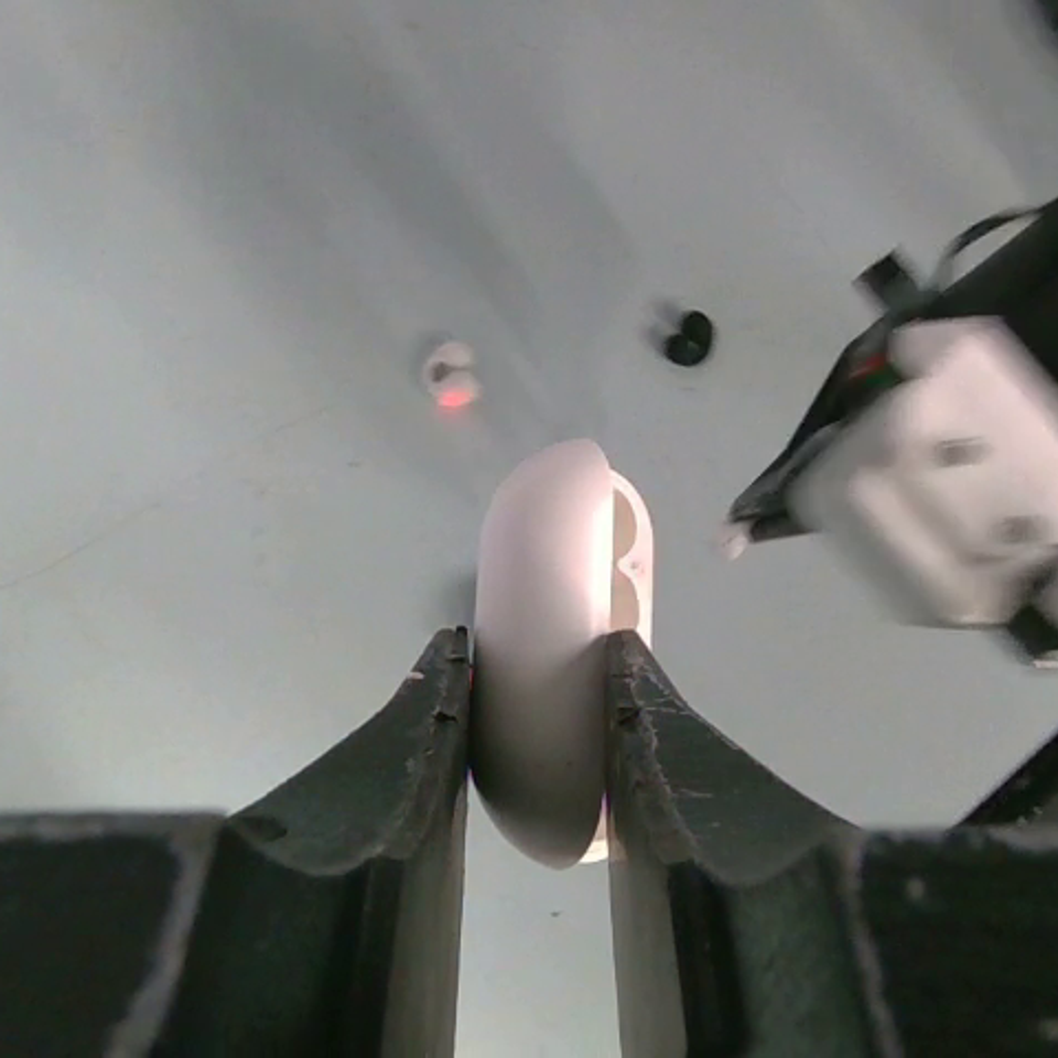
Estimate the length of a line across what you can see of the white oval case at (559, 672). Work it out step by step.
Actual span ~ 6.3 cm
Endpoints: (551, 866), (570, 442)
Span in pixels = sqrt((570 - 551)**2 + (866 - 442)**2) = 424 px
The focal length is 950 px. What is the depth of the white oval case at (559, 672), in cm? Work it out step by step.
Depth = focal length * actual span / span in pixels = 950 * 6.3 / 424 = 14.1 cm
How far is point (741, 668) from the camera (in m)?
0.430
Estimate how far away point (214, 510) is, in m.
0.371
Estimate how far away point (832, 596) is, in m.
0.453
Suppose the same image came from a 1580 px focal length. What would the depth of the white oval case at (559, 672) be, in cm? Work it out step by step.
Depth = focal length * actual span / span in pixels = 1580 * 6.3 / 424 = 23.5 cm
